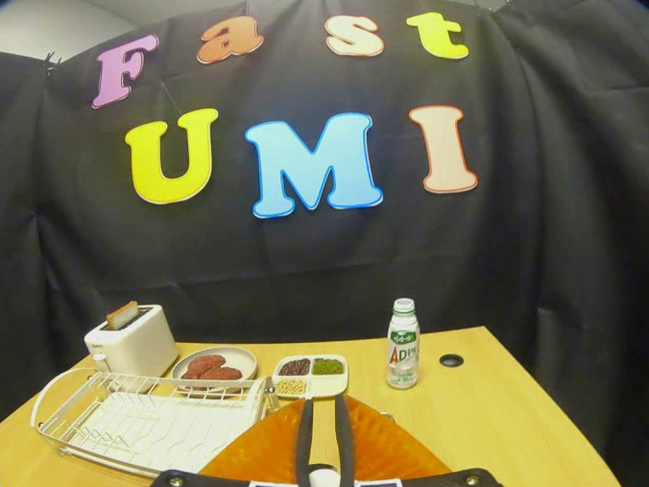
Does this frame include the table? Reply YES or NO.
YES.

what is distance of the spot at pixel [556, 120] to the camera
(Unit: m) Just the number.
0.678

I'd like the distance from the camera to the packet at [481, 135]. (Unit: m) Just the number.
No packet visible.

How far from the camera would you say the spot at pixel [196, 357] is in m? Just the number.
0.674

